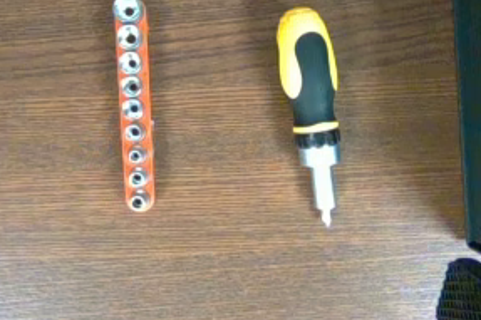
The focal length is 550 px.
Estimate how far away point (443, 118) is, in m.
0.308
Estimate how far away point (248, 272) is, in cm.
31.0
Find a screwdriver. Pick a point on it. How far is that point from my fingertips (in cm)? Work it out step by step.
Where the fingertips would meet: pixel (182, 291), depth ≈ 9.5 cm
Screwdriver: pixel (307, 52), depth ≈ 28.3 cm
Ahead = object depth - fingertip depth = 28.3 - 9.5 = 18.8 cm
Right of the fingertips ≈ 6.3 cm
Down from the fingertips ≈ -5.8 cm
Distance = √(ahead² + right² + down²) = √(18.8² + 6.3² + (-5.8)²) = 20.7 cm
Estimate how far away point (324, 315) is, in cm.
30.7
